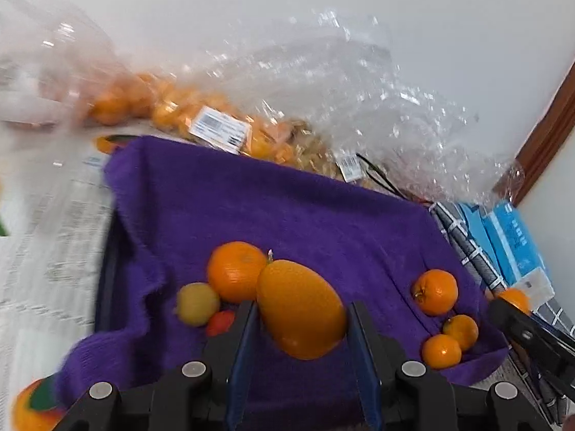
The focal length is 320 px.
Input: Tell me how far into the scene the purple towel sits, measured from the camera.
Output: 297 mm
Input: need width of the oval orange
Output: 41 mm
